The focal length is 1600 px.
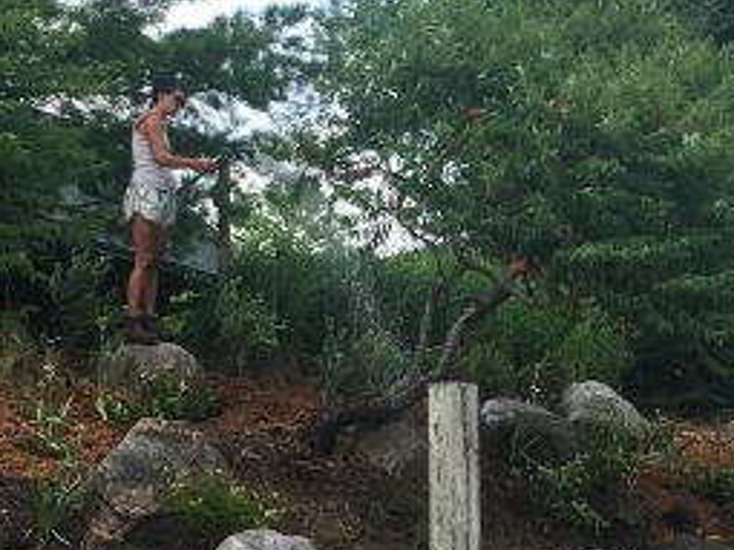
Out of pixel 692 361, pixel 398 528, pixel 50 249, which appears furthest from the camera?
pixel 692 361

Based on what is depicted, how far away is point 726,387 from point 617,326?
3787 mm

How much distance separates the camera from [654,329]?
1336 cm

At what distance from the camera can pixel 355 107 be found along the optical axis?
35.3 feet

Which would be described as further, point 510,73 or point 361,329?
point 361,329

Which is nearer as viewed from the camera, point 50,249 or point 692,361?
point 50,249

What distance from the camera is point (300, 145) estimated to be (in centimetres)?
1077

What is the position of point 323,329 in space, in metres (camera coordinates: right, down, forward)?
(-0.35, 0.44, 12.91)

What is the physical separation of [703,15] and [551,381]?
36.5ft

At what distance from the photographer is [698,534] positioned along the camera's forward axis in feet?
35.3

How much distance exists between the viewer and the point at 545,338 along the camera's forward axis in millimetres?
14043

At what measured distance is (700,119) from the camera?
11.2 meters

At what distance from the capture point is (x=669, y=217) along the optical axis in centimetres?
1109

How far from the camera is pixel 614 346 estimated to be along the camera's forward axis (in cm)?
1416

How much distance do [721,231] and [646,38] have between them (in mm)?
5760

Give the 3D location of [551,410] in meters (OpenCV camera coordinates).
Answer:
(1.42, 1.04, 12.33)

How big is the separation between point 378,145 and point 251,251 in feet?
9.58

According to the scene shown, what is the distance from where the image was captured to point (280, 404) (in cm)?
1088

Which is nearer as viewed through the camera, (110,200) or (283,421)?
(283,421)

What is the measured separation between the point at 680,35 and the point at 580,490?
7638mm

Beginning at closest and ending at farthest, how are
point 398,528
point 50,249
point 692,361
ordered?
point 398,528 < point 50,249 < point 692,361

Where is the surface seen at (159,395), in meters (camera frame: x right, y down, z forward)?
(-1.29, 0.76, 10.02)

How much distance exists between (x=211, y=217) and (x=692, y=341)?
4594 mm
